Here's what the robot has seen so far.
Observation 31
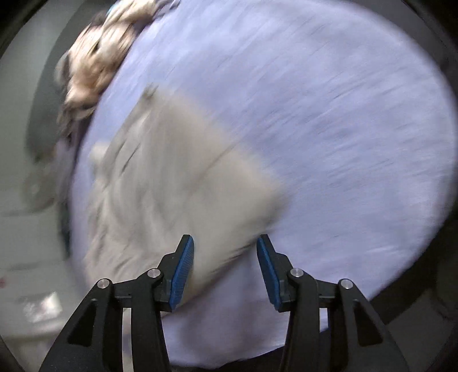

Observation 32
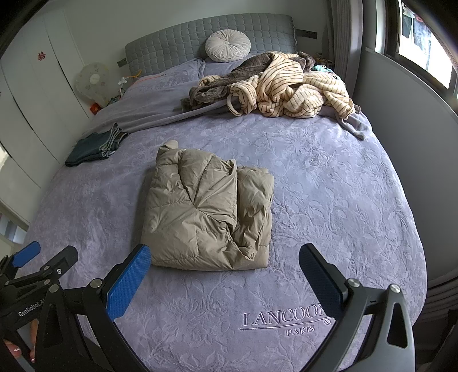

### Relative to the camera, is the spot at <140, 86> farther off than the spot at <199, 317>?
Yes

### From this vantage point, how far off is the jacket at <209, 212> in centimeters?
Roughly 36.1 cm

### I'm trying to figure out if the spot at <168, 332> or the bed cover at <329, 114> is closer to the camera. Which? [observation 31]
The bed cover at <329, 114>

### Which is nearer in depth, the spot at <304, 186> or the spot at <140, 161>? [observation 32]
The spot at <304, 186>

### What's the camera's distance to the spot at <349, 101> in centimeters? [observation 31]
Roughly 12.0 cm

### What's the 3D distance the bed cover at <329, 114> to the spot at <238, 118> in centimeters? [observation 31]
Roughly 10.3 cm

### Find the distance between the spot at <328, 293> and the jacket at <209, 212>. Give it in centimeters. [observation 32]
Roughly 30.3 cm

